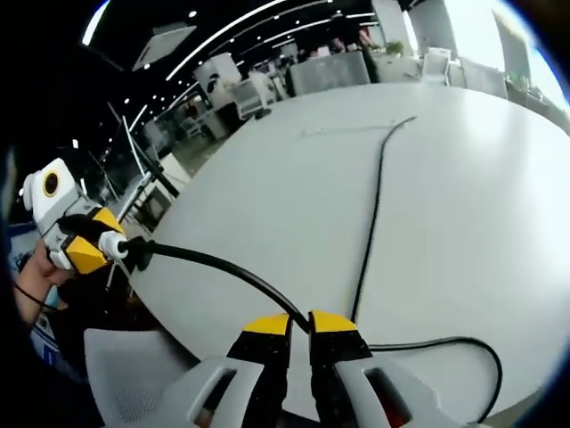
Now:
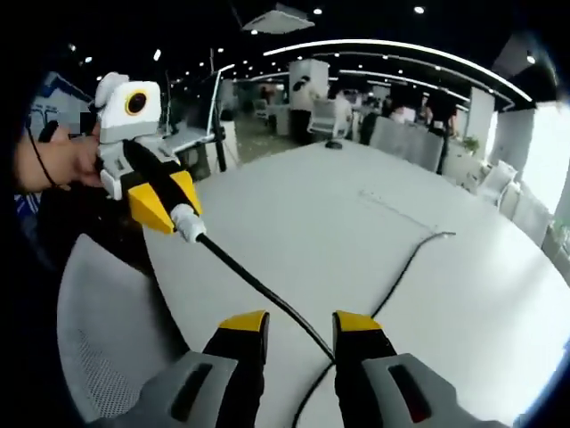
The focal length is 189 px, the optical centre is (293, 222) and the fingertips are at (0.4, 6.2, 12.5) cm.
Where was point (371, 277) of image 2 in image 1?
[348, 198]
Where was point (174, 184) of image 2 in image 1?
[96, 222]
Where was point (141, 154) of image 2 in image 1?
[71, 220]
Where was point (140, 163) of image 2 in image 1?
[71, 227]
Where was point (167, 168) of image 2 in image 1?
[91, 215]
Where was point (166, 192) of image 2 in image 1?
[91, 233]
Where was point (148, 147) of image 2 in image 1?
[76, 212]
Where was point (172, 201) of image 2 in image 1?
[97, 236]
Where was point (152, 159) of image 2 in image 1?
[79, 217]
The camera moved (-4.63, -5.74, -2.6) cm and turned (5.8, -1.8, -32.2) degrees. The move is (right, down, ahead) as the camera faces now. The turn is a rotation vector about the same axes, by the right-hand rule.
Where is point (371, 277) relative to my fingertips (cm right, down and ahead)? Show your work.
In image 1: (348, 198)
Lens distortion: too large to triangulate
Depth ≈ 32.0 cm
Right of the camera ≈ 14.6 cm
Down from the camera ≈ 10.4 cm
Offset = (right, down, depth) - fingertips = (14.6, 10.4, 32.0) - (0.4, 6.2, 12.5) = (14.2, 4.2, 19.5) cm
Between the fingers? no
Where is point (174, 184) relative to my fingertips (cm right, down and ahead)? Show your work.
In image 1: (96, 222)
Lens distortion: too large to triangulate
Depth ≈ 13.8 cm
Right of the camera ≈ -10.4 cm
Down from the camera ≈ -3.3 cm
Offset = (right, down, depth) - fingertips = (-10.4, -3.3, 13.8) - (0.4, 6.2, 12.5) = (-10.8, -9.5, 1.3) cm
Between the fingers? no
